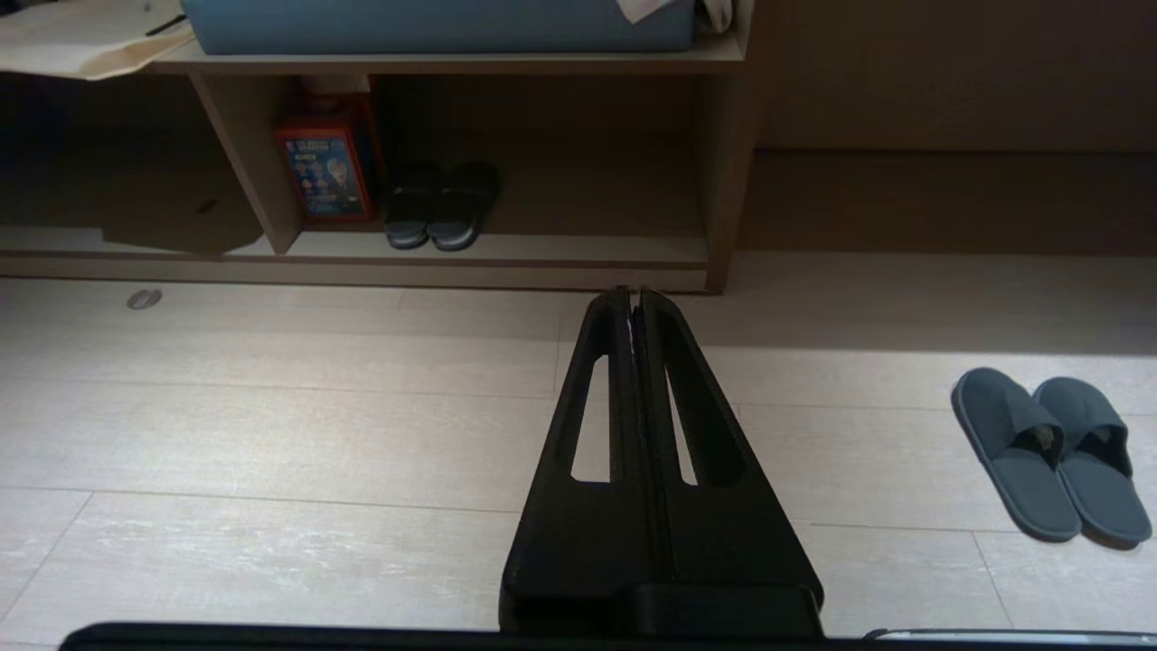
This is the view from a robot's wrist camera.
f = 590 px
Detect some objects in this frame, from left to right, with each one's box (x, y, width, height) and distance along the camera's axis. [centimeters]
- wooden shelf cabinet: [0, 0, 778, 291]; 117.6 cm
- red box: [276, 105, 105, 117]; 105.8 cm
- gray slipper: [384, 163, 60, 87]; 112.6 cm
- gray slipper: [428, 161, 74, 90]; 115.8 cm
- gray slipper: [952, 368, 129, 174]; 82.0 cm
- gray slipper: [1034, 378, 118, 167]; 80.1 cm

